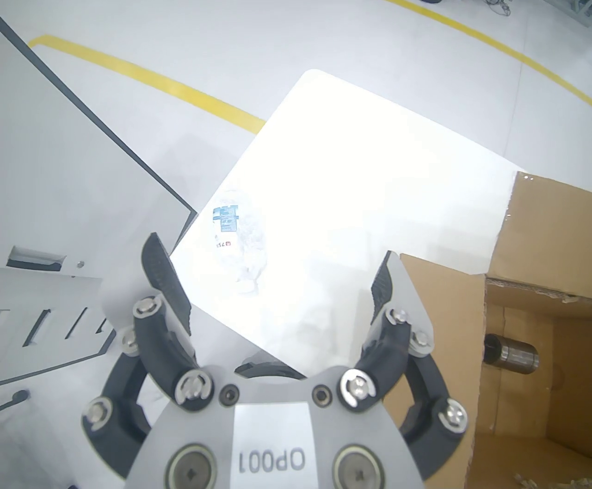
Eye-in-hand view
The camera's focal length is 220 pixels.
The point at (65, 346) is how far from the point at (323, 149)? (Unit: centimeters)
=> 102.5 cm
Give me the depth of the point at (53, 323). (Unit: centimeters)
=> 61.7 cm
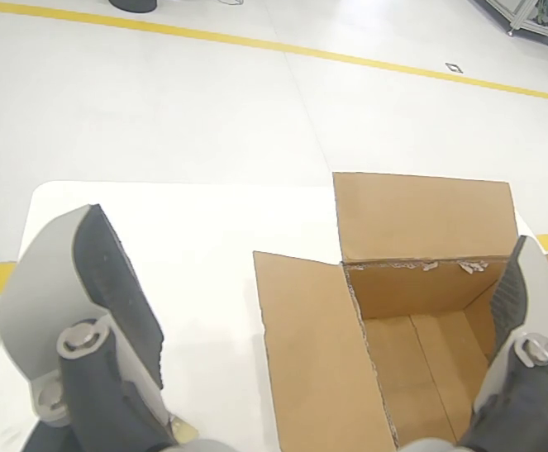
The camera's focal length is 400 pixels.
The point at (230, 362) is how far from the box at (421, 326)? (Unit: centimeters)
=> 30.2 cm
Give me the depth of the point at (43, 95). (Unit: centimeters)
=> 163.8 cm
